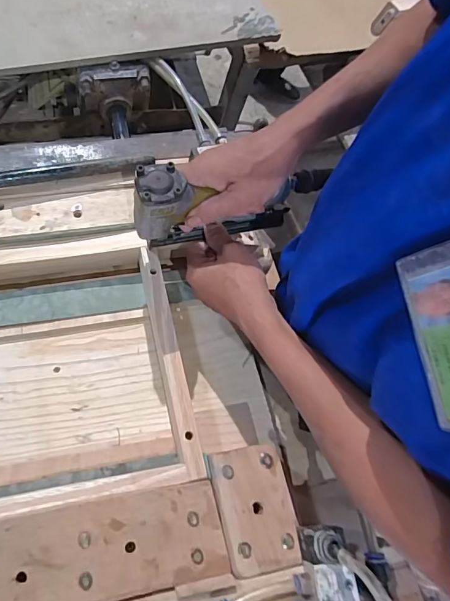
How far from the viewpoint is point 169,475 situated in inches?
16.88

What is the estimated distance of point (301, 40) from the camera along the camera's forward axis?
98.8 cm

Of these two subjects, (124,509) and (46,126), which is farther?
(46,126)

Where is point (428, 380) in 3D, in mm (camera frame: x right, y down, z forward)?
(115, 43, 286)

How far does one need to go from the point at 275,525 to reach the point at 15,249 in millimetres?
409

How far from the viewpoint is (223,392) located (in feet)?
1.73

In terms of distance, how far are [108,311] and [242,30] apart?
0.51 metres

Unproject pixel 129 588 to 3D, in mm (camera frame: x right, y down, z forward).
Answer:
(-93, 252, 385)

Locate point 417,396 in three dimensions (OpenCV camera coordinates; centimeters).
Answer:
(11.2, 5.5, 29.5)

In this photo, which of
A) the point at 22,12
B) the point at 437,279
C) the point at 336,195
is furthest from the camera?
the point at 22,12

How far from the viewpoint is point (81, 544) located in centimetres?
38.3

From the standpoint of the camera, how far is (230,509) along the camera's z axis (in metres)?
0.42

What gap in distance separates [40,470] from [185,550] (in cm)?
16.8

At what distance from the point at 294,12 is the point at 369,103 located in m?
0.78

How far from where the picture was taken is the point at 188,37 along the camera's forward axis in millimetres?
604

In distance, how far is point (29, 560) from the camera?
364 millimetres

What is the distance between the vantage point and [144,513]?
0.41 metres

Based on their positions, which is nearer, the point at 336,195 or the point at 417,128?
the point at 417,128

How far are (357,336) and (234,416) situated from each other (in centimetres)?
22.4

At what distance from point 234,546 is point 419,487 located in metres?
0.17

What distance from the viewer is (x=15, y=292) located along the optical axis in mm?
483

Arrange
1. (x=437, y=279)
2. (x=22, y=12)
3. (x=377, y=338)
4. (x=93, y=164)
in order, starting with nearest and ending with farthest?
(x=437, y=279)
(x=377, y=338)
(x=93, y=164)
(x=22, y=12)

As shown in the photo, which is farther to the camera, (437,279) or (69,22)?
(69,22)
